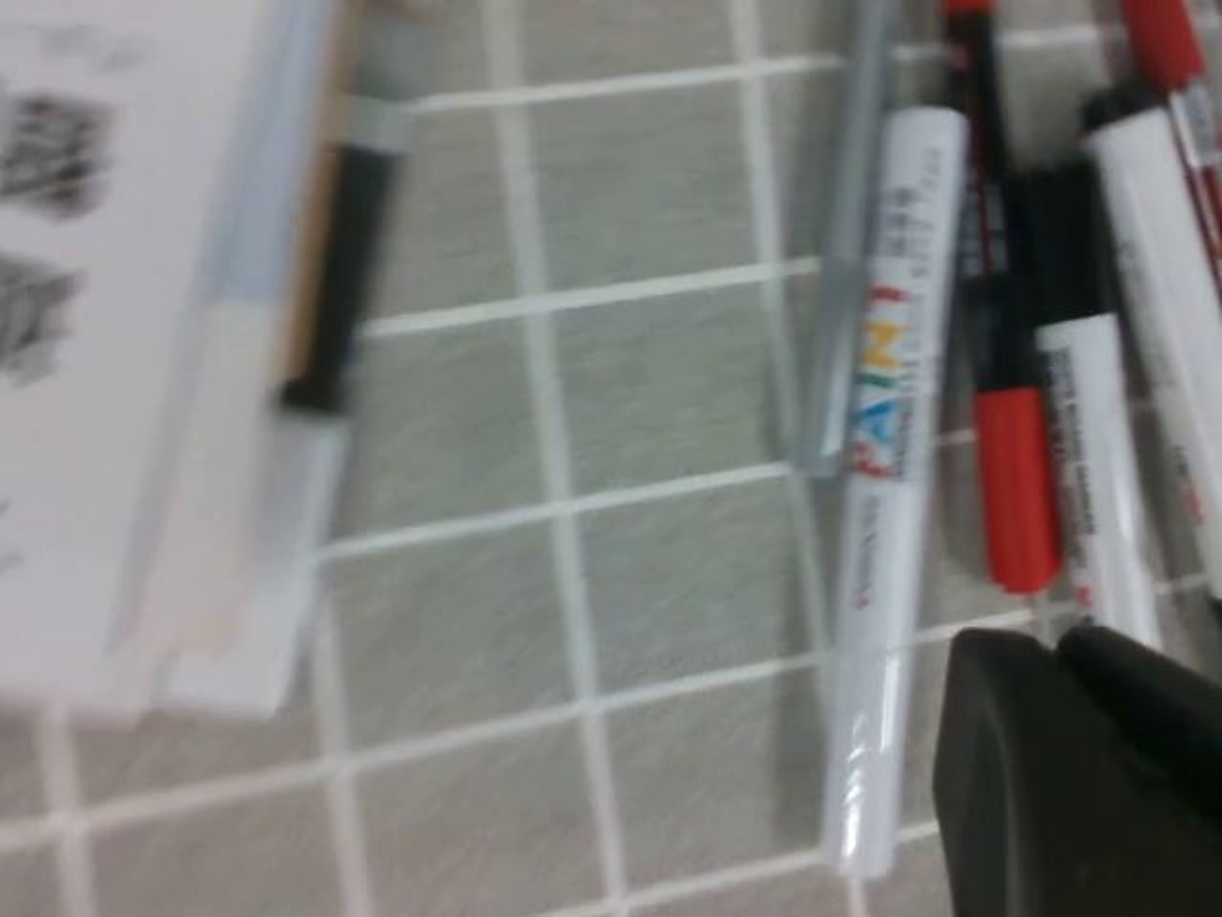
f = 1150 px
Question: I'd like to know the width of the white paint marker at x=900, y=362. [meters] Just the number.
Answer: 0.015

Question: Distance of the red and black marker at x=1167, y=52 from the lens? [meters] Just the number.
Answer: 0.235

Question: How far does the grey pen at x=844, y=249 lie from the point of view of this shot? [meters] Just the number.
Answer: 0.233

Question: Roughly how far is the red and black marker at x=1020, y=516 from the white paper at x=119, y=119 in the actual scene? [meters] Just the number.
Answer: 0.179

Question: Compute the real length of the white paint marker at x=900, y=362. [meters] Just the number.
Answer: 0.146

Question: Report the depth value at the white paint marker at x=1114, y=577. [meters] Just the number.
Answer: 0.225

